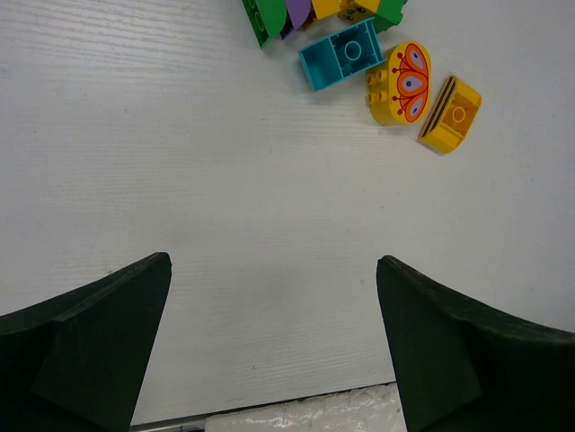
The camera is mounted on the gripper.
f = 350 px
[request] How far back from the lens is the point at (348,106) (cm)? Round it.
[reply] ~30 cm
[request] Is the point at (245,256) farther from the camera than the point at (123,143), or is it the other way around?
[reply] the point at (245,256)
[request] Which has the larger depth value, the point at (268,18) or the point at (247,240)?
[reply] the point at (247,240)
